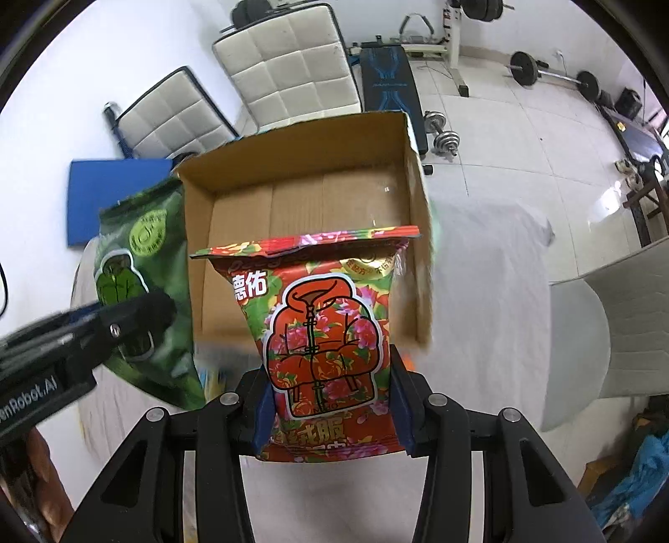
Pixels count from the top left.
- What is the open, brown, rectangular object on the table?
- It is a cardboard box.
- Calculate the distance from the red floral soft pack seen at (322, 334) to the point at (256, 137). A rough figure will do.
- about 27 centimetres
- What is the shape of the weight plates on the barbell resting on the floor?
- Round and disc-like
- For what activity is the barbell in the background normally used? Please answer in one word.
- Weightlifting
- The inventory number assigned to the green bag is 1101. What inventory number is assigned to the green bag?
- The inventory number assigned to the green bag is 1101.
